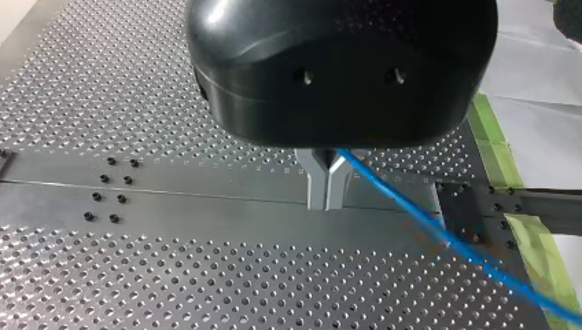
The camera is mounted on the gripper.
measured depth of the spot at (x=3, y=101): 0.621 m.
the spot at (x=308, y=315) distance from lens: 0.459 m.
the spot at (x=247, y=179) depth estimate: 0.569 m.
farther item, the spot at (x=183, y=66) vs the spot at (x=352, y=267): The spot at (x=183, y=66).
sensor-to-spot at (x=500, y=304) distance: 0.485 m.
point-to-point distance the spot at (x=247, y=179)–the spot at (x=3, y=101): 0.391 m.
